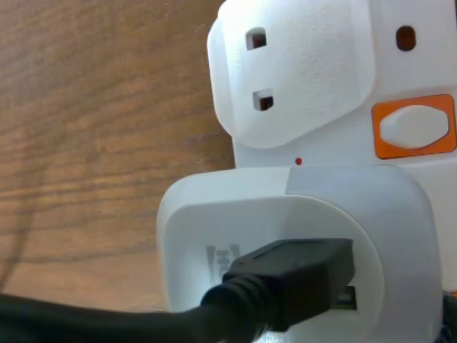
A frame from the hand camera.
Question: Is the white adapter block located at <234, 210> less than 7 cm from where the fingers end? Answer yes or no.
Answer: Yes

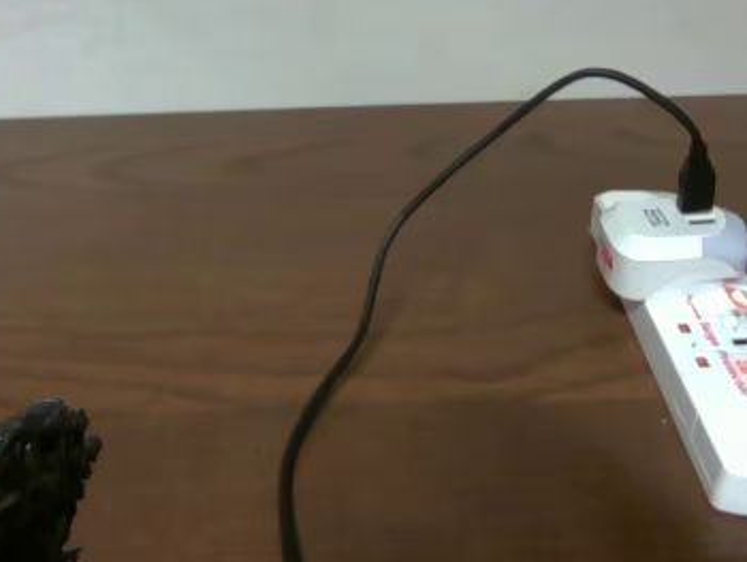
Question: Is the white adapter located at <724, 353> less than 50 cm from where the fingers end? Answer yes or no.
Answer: Yes

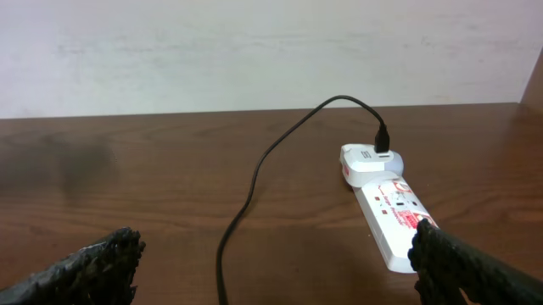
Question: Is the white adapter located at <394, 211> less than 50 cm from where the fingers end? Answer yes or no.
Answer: Yes

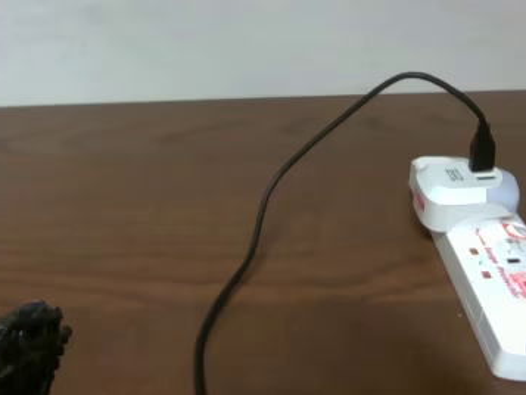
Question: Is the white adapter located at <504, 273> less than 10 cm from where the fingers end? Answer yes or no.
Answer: No

